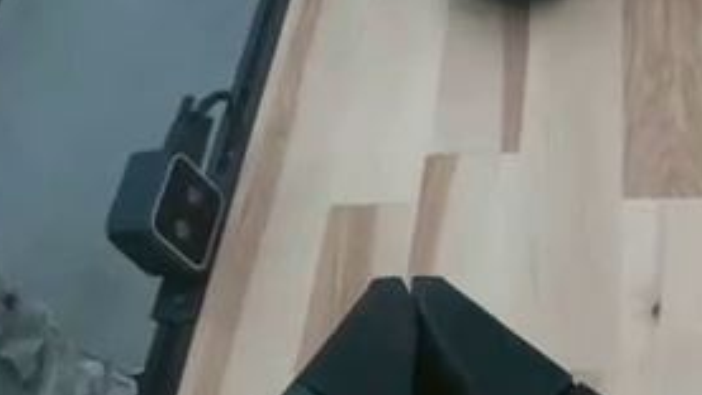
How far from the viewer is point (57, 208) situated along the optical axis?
1660 millimetres

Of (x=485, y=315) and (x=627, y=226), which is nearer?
(x=485, y=315)

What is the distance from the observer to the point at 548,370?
0.258 feet

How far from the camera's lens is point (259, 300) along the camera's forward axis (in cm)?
37.5

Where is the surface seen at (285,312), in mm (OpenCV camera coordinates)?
(-29, 51, 368)

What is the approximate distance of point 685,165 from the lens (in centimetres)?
34.1

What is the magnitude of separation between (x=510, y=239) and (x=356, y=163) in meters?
0.088

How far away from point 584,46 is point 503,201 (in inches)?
3.54

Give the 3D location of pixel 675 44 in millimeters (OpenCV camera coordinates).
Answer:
(147, -70, 374)

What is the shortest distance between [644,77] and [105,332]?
125.9cm

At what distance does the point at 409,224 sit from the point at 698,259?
0.119 metres

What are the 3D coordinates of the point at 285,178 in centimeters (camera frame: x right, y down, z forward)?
(-3.3, -1.0, 40.8)

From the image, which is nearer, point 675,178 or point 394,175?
point 675,178

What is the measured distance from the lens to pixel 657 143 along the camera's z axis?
0.351m

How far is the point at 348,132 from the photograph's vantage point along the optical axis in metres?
0.411

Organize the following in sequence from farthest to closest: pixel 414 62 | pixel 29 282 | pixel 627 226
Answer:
pixel 29 282, pixel 414 62, pixel 627 226

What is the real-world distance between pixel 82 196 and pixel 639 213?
1.475 metres

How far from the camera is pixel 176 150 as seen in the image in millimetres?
381

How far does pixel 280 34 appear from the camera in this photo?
18.34 inches

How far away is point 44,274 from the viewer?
157.5 centimetres

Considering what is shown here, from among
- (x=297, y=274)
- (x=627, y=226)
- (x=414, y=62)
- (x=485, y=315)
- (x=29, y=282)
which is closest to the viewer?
(x=485, y=315)

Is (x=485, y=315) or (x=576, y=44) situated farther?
(x=576, y=44)

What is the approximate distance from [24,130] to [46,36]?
0.295 meters
